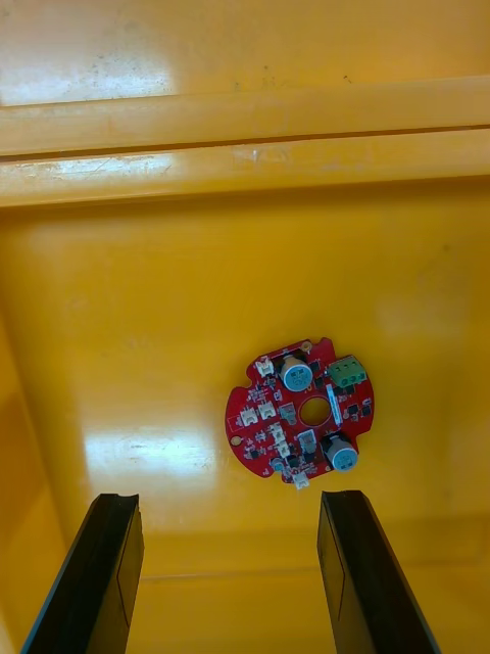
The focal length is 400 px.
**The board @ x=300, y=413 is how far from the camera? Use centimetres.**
Maybe 23.6 centimetres.

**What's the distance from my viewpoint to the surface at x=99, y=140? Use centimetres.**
The surface at x=99, y=140 sits about 13.7 centimetres away.

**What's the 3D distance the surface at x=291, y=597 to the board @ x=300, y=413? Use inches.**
roughly 5.9 inches

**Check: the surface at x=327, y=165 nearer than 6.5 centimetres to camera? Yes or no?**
No.

